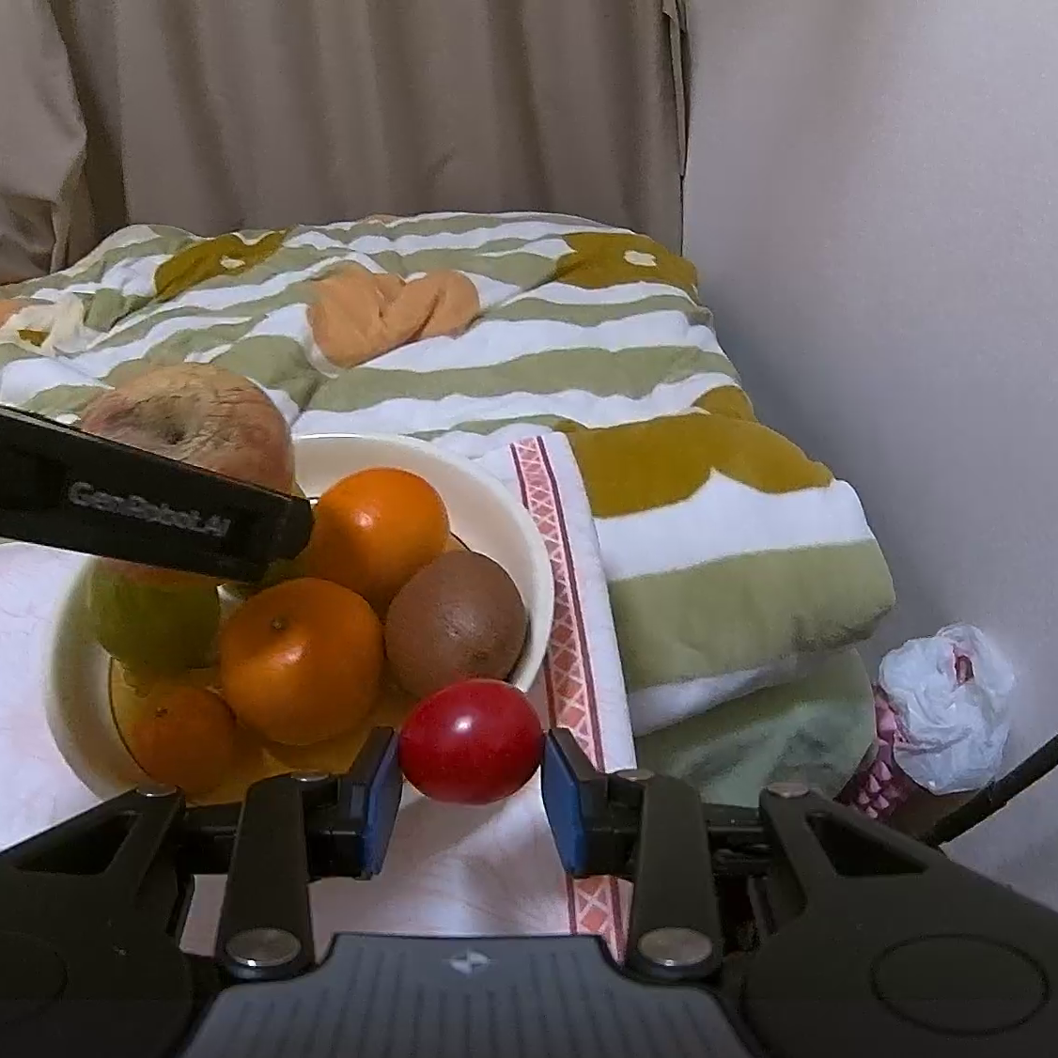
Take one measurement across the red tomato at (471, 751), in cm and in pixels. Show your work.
Actual span: about 2.6 cm
Endpoints: (471, 676), (471, 804)
Span in pixels = 804 - 676 = 128 px
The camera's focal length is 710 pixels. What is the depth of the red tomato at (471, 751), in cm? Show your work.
Distance from the camera = focal length * actual span / span in pixels = 710 * 2.6 / 128 = 14.4 cm
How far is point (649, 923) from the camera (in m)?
0.061
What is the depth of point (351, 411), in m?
0.743
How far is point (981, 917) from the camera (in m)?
0.050
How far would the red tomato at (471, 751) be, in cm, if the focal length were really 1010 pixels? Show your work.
Distance from the camera = focal length * actual span / span in pixels = 1010 * 2.6 / 128 = 20.5 cm
